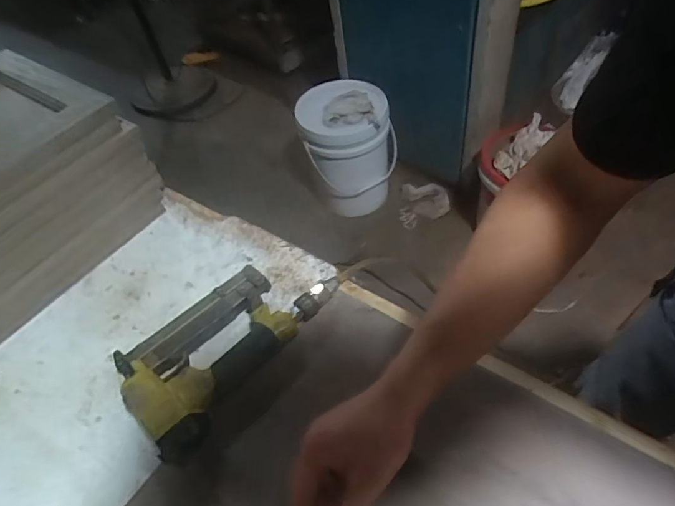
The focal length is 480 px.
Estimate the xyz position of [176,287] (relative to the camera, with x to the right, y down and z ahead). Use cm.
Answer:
(-19.6, 4.4, 60.7)

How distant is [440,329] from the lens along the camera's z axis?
0.386 meters

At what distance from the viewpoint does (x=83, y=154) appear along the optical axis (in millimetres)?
574

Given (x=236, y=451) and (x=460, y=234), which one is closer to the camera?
(x=236, y=451)

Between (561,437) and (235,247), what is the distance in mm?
444

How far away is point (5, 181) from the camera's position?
1.760 feet

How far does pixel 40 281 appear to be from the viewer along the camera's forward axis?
2.000 ft

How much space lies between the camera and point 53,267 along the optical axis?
616mm

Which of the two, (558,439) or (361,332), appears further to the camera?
(361,332)

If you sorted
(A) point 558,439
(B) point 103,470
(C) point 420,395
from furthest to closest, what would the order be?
1. (B) point 103,470
2. (A) point 558,439
3. (C) point 420,395

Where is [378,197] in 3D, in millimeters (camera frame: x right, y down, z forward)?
(161, -211, 1817)

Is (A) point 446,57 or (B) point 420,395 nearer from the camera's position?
(B) point 420,395

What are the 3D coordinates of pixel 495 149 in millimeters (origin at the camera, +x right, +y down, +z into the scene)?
(493, -319, 1450)

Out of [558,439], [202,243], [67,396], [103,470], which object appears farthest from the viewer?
[202,243]

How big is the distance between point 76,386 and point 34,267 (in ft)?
0.515

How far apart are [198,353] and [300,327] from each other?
0.380 ft

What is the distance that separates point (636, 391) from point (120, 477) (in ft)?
2.034

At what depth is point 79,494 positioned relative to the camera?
1.542 feet

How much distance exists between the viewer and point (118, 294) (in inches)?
24.30

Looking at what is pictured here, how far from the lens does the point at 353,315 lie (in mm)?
548

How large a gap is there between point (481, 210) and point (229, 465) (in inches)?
60.26

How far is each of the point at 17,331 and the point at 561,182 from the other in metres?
0.616

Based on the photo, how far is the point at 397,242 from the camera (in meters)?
1.784
